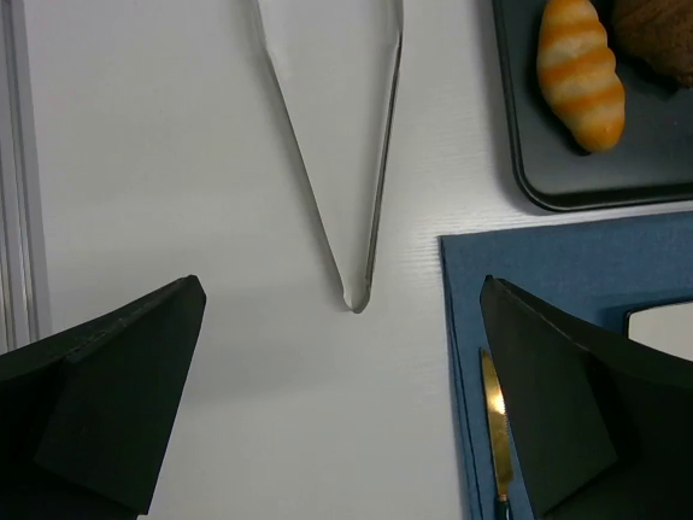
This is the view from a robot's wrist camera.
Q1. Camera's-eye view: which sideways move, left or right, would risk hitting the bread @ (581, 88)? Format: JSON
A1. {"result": "right"}

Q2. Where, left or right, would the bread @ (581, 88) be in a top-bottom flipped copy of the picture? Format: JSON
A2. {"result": "right"}

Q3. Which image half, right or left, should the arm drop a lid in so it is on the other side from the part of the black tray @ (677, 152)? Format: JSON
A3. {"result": "left"}

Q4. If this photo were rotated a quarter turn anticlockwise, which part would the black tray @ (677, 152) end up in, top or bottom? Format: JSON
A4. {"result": "top"}

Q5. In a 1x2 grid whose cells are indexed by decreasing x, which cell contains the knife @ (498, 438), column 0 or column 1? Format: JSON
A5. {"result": "column 0"}

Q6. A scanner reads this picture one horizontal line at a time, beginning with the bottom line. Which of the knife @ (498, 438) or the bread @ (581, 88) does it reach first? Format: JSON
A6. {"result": "the knife"}

